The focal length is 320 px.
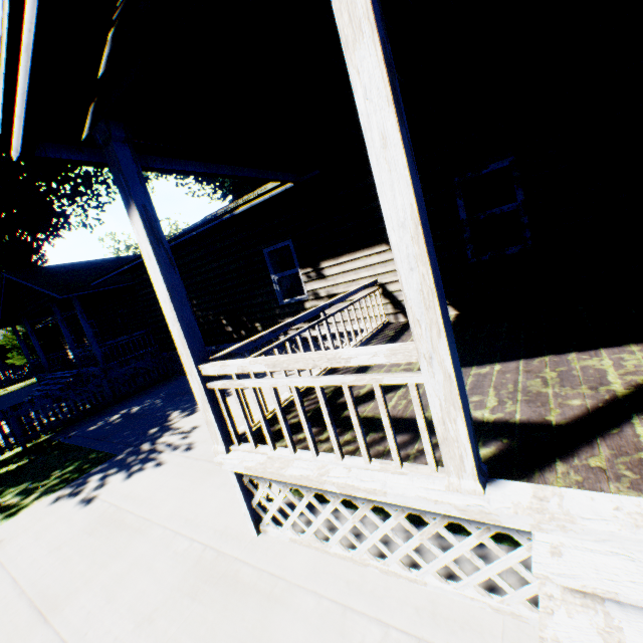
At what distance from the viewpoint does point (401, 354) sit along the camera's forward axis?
2092mm

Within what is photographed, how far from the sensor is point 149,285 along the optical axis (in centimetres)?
1230

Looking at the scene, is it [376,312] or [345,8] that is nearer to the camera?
[345,8]

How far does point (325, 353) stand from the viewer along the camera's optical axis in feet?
8.05

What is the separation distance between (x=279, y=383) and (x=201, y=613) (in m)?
2.26

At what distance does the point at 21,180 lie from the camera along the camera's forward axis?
19.5 metres

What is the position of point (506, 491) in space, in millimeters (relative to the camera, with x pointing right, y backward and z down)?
(1146, -1988, 1053)

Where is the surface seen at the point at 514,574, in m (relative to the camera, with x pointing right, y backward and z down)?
(1.52, -2.52, 1.98)

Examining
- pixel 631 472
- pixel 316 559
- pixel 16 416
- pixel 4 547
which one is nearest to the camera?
pixel 631 472

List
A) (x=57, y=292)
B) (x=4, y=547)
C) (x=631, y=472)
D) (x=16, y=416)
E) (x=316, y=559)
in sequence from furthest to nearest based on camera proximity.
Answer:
(x=57, y=292) → (x=16, y=416) → (x=4, y=547) → (x=316, y=559) → (x=631, y=472)

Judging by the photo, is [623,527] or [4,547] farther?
[4,547]

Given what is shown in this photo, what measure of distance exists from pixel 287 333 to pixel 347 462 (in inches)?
267

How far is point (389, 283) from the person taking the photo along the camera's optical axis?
23.7ft

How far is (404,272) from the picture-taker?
187 cm

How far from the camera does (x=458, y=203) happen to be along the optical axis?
6.02 meters

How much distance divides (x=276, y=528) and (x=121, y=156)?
4.11 metres

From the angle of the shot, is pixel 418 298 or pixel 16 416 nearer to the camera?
pixel 418 298

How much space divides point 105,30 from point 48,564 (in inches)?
236

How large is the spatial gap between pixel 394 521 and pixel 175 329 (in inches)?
105

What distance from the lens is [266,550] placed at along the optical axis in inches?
135

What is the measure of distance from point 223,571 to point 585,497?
10.9 ft

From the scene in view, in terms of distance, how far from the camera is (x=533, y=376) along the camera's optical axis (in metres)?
3.38

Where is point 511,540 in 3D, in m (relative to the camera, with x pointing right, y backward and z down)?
(1.65, -2.79, 1.90)
